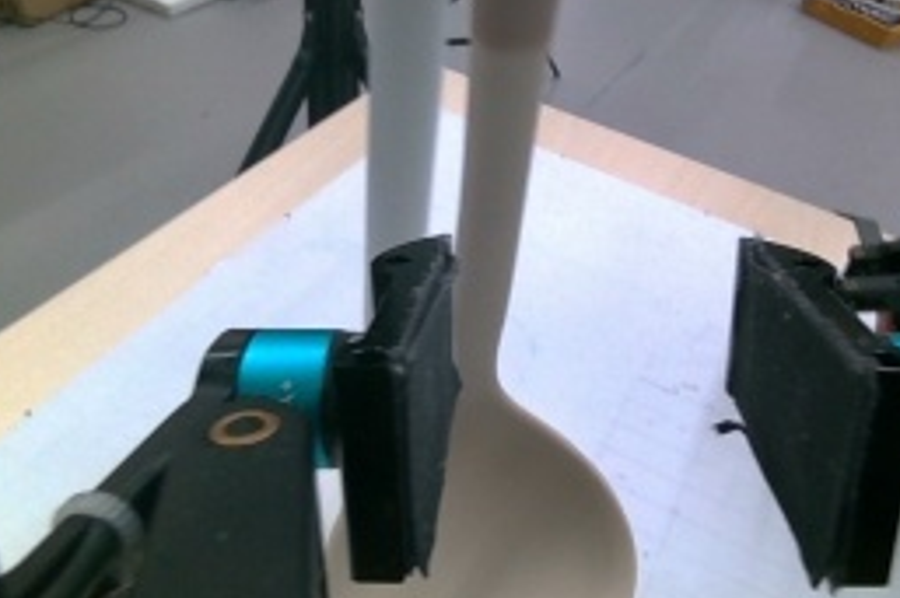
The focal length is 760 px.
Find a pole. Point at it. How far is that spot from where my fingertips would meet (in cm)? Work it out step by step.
Where the fingertips would meet: at (591, 305), depth: about 11.2 cm
Pole: at (414, 54), depth: about 18.1 cm
Forward = object depth - fingertip depth = 18.1 - 11.2 = 6.9 cm
Right of the fingertips: about -3.5 cm
Down from the fingertips: about -5.6 cm
Total distance = sqrt(forward^2 + right^2 + down^2) = sqrt(6.9^2 + (-3.5)^2 + (-5.6)^2) = 9.6 cm
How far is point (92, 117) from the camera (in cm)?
157.4
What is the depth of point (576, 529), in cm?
18.7
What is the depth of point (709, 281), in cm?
54.2
